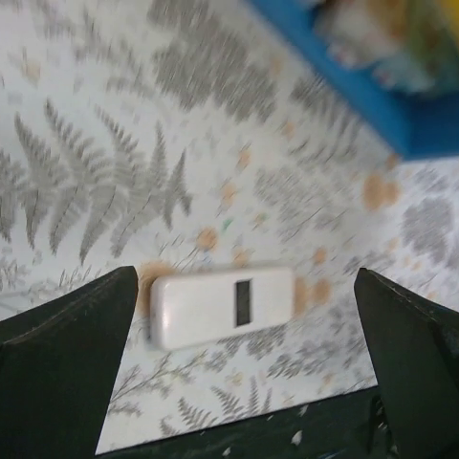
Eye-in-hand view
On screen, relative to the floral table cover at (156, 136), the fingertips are lower.
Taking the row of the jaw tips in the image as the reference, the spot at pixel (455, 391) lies below it.
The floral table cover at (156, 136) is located 16.3 centimeters from the end effector's fingertips.
